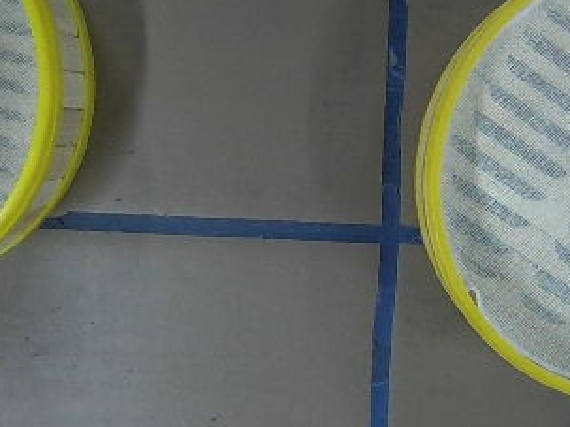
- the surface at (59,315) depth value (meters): 0.494
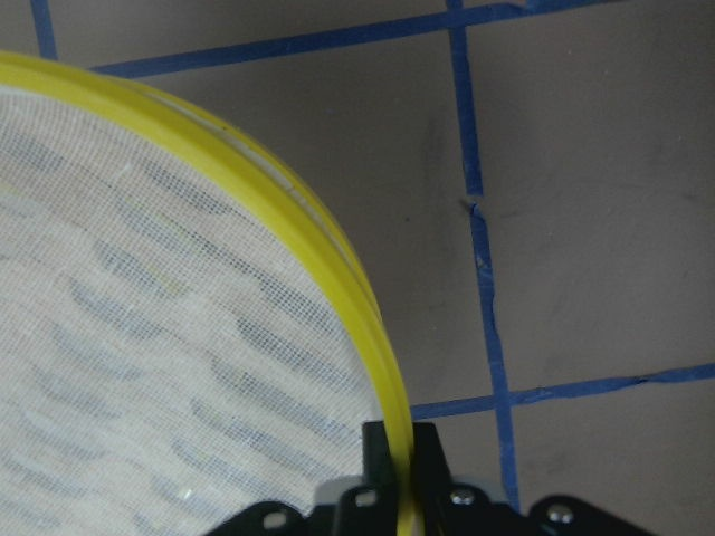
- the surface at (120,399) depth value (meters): 0.165
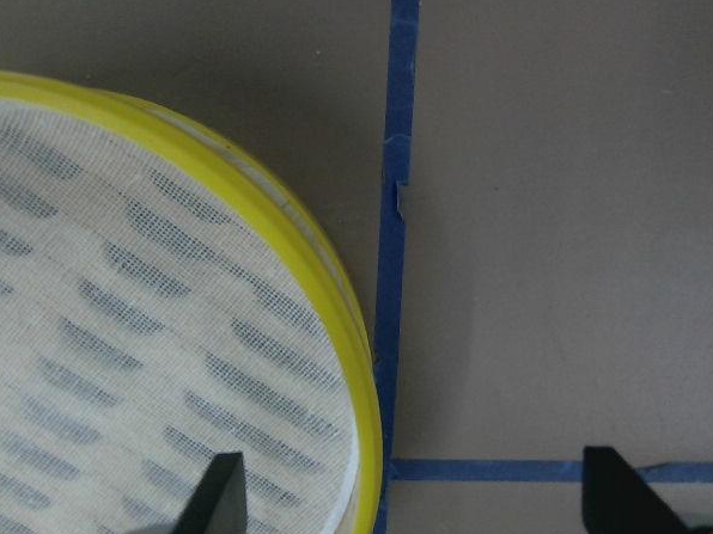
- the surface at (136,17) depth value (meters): 0.195
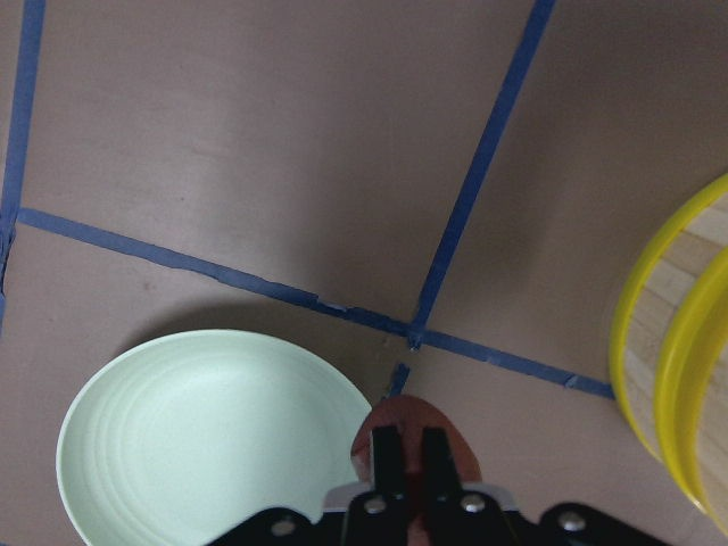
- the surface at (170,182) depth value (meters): 0.290
